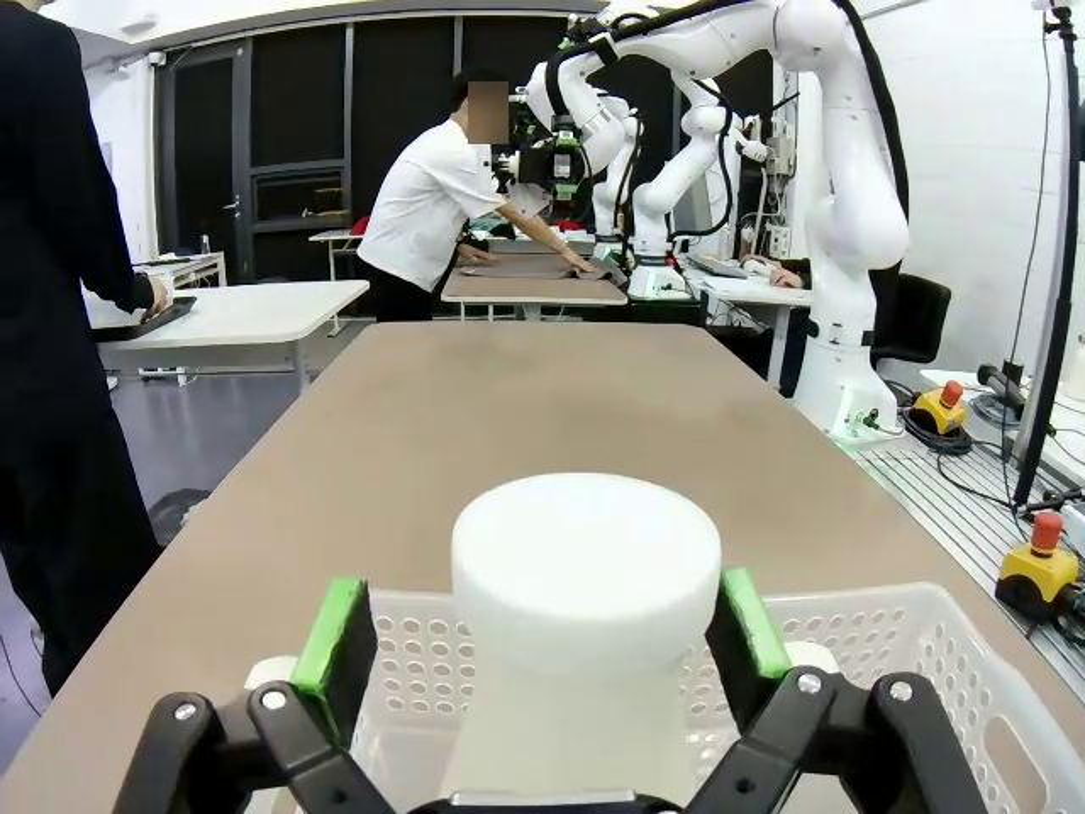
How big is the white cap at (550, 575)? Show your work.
True size ≈ 4.9 cm
Endpoints: (453, 575), (719, 575)
Apparent size = 719 - 453 = 266 px
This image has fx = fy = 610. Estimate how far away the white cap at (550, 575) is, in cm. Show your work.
Distance from the camera = focal length × true size / apparent size = 610 × 4.9 / 266 = 11.2 cm
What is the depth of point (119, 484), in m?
0.849
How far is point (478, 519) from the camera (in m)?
0.120
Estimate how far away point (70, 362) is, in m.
0.736
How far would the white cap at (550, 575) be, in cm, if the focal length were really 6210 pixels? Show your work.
Distance from the camera = focal length × true size / apparent size = 6210 × 4.9 / 266 = 114.4 cm
